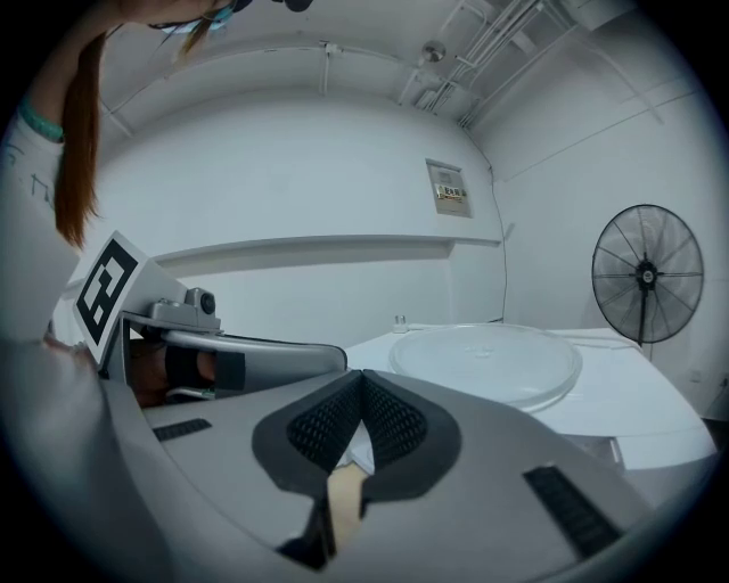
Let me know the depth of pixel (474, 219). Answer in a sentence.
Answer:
From the look of it, pixel (474, 219) is 138.0 cm from the camera.
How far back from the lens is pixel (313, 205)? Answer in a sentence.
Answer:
Seen from the camera, pixel (313, 205) lies at a depth of 102.5 cm.
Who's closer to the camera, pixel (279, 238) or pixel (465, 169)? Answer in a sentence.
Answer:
Comparing pixel (279, 238) with pixel (465, 169), the nearer to the camera is pixel (279, 238).
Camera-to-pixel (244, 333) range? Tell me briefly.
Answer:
The photo places pixel (244, 333) at a depth of 99.2 cm.
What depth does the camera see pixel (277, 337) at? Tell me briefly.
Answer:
Pixel (277, 337) has a depth from the camera of 105.4 cm.
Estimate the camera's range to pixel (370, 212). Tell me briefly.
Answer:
The camera's distance to pixel (370, 212) comes out to 112.3 cm.
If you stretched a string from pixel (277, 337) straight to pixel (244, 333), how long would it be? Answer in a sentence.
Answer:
In the real scene, pixel (277, 337) and pixel (244, 333) are separated by 23.0 cm, point to point.
